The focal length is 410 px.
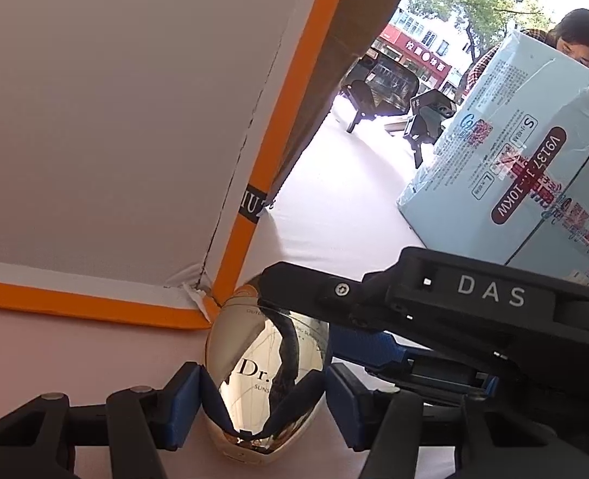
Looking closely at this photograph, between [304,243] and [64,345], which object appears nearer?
[64,345]

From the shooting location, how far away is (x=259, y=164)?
8.26 inches

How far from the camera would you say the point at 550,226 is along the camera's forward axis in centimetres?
37.3

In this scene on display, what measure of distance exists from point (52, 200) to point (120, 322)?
74mm

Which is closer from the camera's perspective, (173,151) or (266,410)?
(266,410)

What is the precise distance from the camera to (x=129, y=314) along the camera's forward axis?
200 mm

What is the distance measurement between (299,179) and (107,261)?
32.1cm

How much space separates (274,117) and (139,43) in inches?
3.08

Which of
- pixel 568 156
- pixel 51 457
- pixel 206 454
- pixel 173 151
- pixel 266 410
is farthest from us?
pixel 568 156

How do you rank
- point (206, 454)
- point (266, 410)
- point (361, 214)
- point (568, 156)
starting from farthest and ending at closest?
1. point (361, 214)
2. point (568, 156)
3. point (206, 454)
4. point (266, 410)

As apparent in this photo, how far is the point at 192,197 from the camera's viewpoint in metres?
0.210

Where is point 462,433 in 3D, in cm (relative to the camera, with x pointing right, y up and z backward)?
(3.9, -4.3, -7.9)

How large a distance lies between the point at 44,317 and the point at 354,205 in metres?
0.408

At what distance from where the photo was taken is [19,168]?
6.46 inches

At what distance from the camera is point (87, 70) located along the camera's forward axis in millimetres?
161

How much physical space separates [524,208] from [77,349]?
0.391 meters

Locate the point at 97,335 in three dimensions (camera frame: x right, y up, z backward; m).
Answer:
(-0.100, -0.048, -0.187)

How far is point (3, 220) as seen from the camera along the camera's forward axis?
170mm

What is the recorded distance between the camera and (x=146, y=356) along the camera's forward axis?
0.633 ft

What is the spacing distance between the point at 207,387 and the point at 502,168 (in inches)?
14.53

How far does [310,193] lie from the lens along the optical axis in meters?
0.481

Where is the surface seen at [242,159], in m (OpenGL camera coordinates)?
(-0.026, 0.042, -0.206)

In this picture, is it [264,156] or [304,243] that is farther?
[304,243]
